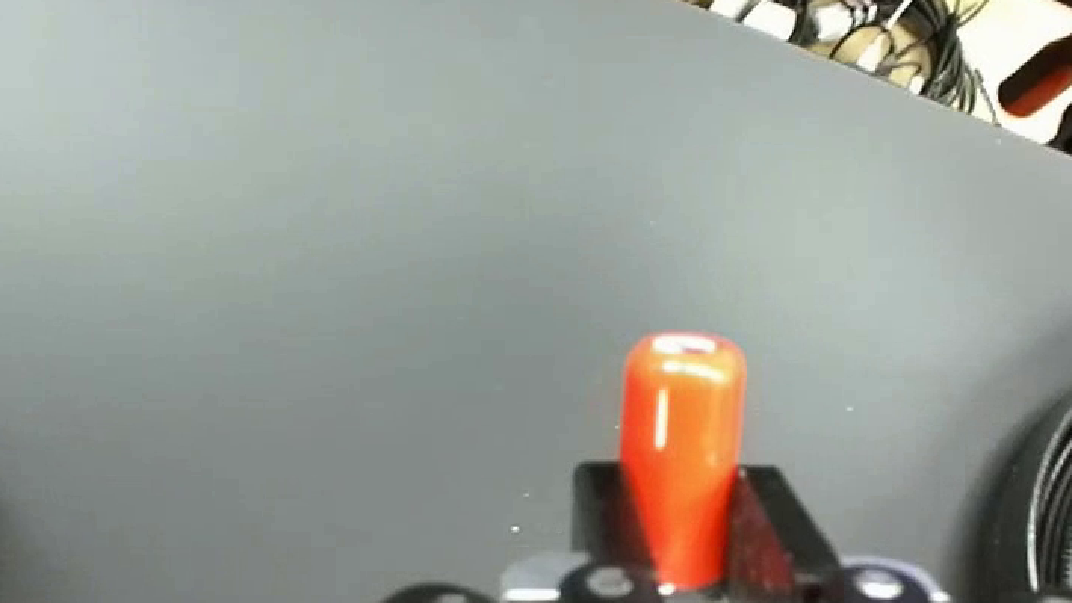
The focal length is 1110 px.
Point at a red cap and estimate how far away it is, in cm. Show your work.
Location: (685, 366)
Edge pixels: (668, 583), (688, 334)
Span in the image = √((688 − 668)² + (583 − 334)²) = 250 px
True span ≈ 3.8 cm
Distance from the camera = focal length × true span / span in the image = 1110 × 3.8 / 250 = 16.9 cm
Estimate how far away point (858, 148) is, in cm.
42.3
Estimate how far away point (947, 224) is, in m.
0.420
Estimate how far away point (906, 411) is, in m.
0.409
